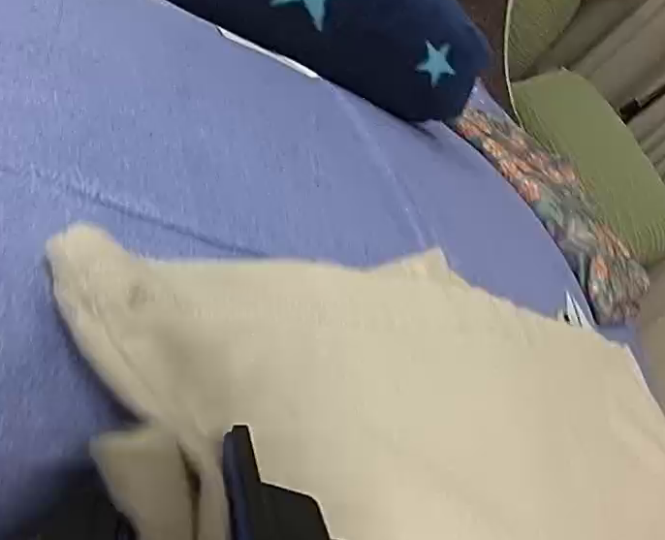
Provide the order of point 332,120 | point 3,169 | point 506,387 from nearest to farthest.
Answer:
point 3,169, point 506,387, point 332,120

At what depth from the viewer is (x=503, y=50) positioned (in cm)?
126.4

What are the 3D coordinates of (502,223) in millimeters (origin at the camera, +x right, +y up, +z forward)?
(115, 31, 388)

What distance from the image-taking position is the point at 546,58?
1623 millimetres

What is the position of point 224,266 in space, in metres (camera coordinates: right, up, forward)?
(-0.028, 0.001, 0.156)

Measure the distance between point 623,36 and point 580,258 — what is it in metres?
1.393

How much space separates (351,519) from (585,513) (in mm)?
152

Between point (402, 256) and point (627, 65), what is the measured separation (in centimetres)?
159.6

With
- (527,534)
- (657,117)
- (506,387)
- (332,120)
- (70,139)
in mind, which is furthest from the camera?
(657,117)

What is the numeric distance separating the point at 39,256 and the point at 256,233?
0.236ft

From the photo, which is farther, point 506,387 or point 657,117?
point 657,117

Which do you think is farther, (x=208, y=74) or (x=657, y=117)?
(x=657, y=117)

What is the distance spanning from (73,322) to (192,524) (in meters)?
0.050

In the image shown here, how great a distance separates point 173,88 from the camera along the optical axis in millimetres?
207

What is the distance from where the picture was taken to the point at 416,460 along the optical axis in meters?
0.162

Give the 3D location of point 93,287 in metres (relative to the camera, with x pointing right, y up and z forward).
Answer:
(-0.052, -0.004, 0.122)

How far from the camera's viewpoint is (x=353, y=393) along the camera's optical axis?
0.158 m

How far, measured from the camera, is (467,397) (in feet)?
0.666

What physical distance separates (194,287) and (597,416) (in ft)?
0.829

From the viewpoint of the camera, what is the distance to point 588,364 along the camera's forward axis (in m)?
0.332

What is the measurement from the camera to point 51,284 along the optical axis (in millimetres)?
123

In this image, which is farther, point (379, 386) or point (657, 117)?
point (657, 117)

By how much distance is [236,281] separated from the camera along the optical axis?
15.2cm
